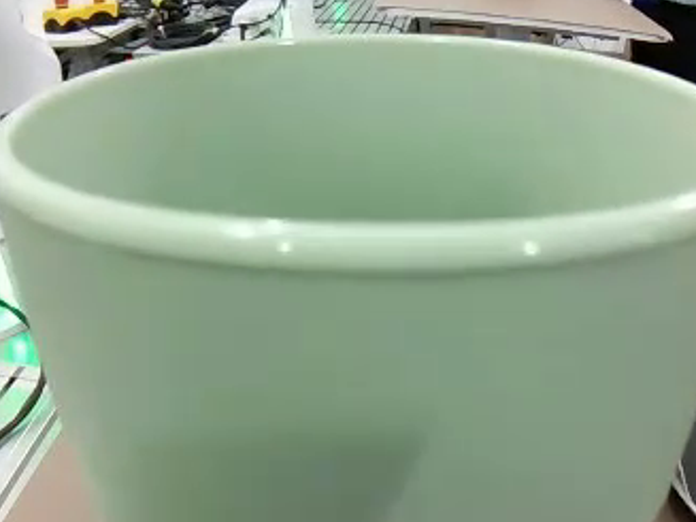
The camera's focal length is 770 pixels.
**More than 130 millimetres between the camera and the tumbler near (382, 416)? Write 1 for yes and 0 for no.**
0

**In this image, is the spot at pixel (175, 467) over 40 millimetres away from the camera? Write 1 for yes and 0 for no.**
1

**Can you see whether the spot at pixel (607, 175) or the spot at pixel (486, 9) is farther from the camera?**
The spot at pixel (486, 9).

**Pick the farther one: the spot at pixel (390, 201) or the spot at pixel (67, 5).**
The spot at pixel (67, 5).

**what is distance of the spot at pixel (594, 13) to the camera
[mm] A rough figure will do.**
1525 millimetres.

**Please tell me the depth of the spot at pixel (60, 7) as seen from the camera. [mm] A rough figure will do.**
1671 millimetres.

